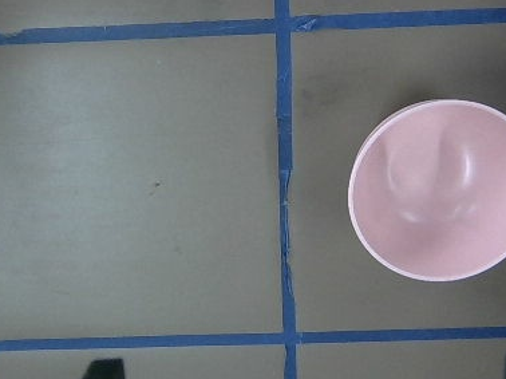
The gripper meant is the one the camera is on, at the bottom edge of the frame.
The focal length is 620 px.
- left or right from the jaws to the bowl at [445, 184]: Right.
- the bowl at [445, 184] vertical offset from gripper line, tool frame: Up: 0.1 inches.
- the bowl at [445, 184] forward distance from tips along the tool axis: 11.0 inches.
